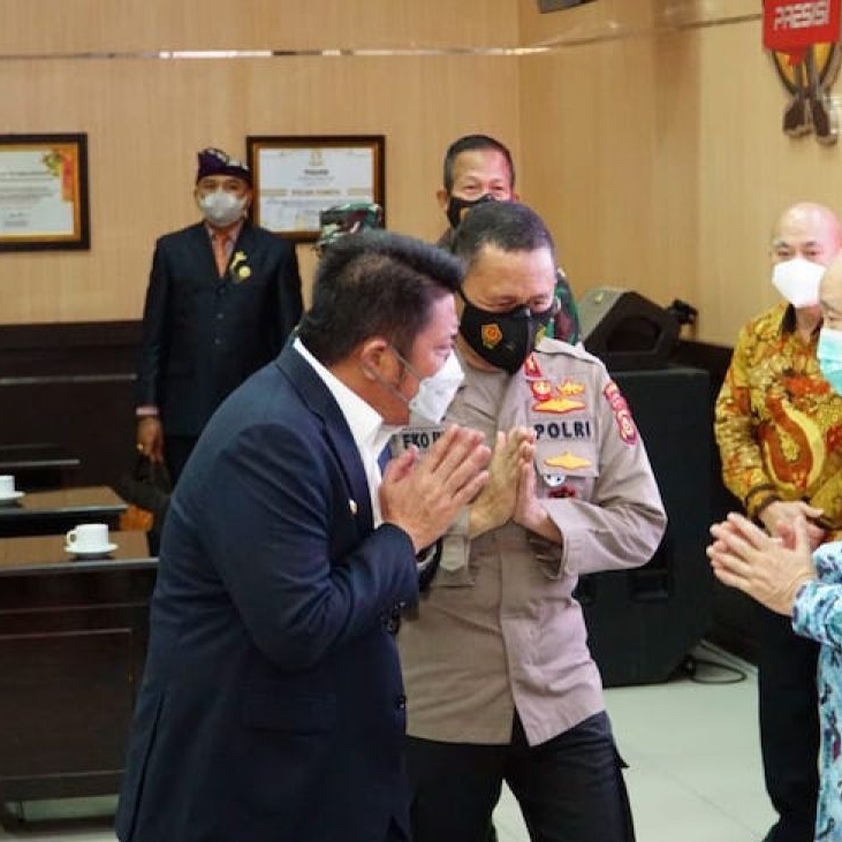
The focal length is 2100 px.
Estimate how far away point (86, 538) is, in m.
5.72
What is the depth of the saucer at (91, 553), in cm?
569.1
